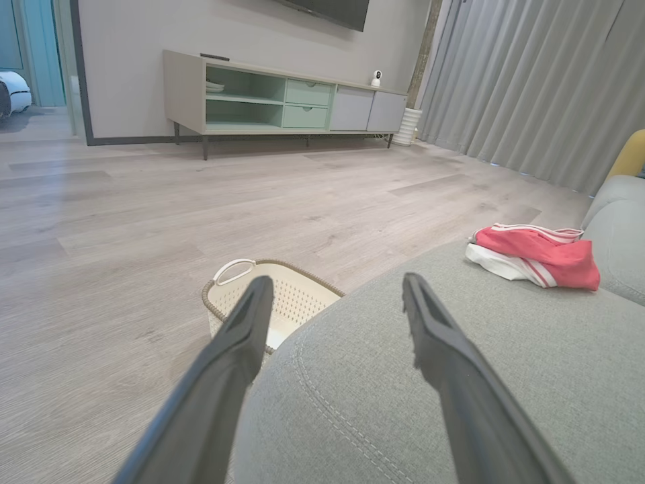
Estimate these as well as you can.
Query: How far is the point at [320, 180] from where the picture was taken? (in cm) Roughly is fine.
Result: Somewhere near 191 centimeters.
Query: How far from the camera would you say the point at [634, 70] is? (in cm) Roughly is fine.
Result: Roughly 266 centimeters.
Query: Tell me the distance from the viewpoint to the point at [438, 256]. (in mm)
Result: Approximately 496 millimeters.
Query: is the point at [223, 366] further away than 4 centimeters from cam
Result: yep
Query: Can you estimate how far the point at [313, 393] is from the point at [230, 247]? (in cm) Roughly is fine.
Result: Just about 88 centimeters.
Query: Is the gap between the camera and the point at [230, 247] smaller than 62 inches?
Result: yep
